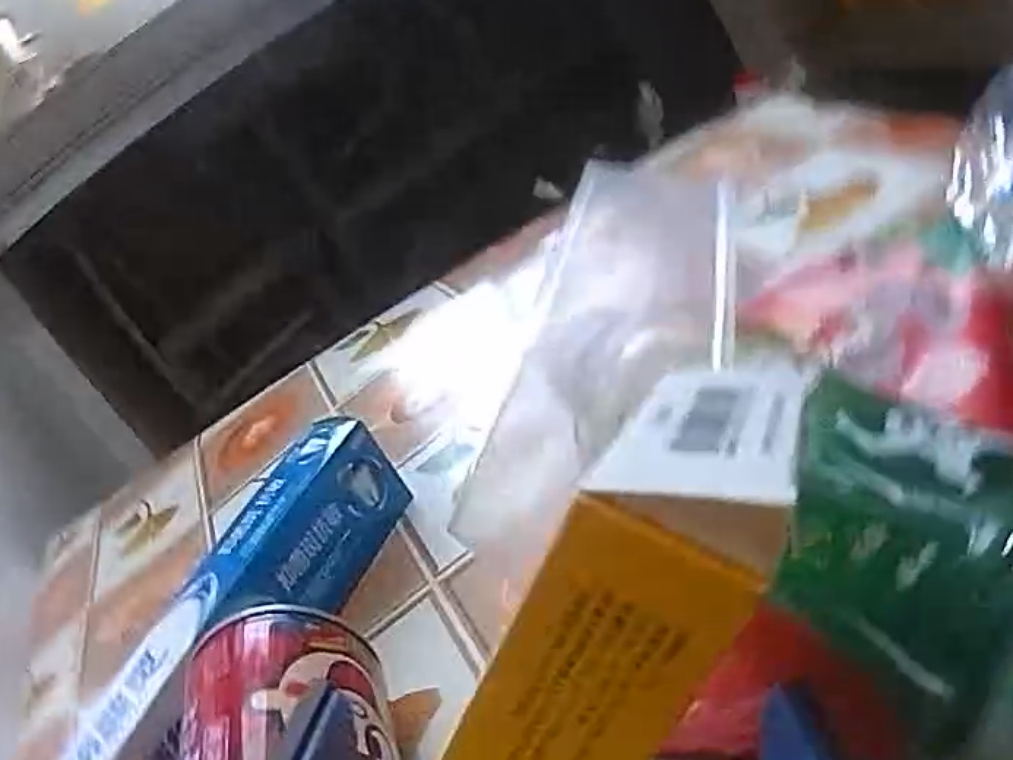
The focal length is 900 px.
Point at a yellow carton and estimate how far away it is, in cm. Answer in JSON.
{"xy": [662, 554], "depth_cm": 11.0}
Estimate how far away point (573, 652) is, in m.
0.119
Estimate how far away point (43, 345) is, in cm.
102.2
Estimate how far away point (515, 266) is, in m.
0.501
